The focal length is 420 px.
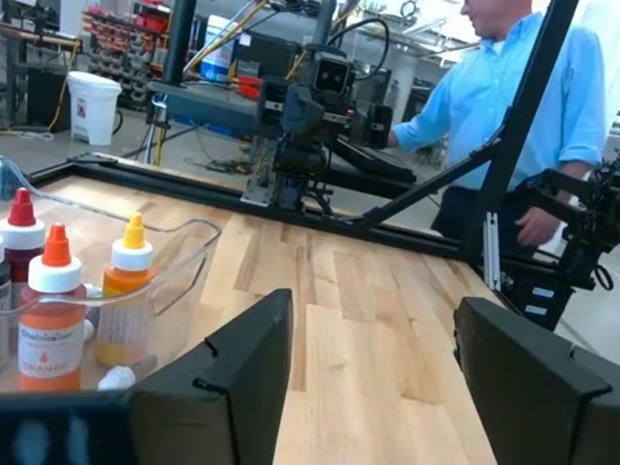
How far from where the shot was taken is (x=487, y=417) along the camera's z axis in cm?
8.6

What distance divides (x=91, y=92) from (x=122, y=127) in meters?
0.453

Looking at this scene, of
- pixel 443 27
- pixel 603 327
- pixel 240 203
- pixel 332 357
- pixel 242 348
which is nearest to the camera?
pixel 242 348

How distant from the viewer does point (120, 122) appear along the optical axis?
11.085 ft

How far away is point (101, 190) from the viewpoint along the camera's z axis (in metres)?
0.552

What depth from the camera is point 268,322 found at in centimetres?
8.4

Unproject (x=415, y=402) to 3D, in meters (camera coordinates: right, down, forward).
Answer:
(0.082, 0.133, 0.319)

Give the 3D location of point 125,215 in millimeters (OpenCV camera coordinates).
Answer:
(-213, -20, 502)

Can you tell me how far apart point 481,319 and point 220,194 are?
567mm

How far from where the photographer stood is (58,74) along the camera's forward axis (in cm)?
307.7

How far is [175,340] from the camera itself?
33.1 centimetres

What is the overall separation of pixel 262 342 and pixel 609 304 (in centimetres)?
289.4

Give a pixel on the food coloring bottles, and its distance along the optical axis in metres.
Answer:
(49, 339), 0.275 metres

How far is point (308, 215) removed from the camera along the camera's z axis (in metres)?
0.630

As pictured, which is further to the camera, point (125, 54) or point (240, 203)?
point (125, 54)

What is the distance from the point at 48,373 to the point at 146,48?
3.798 m

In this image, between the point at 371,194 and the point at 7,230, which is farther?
the point at 371,194

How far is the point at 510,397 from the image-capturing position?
0.252 feet
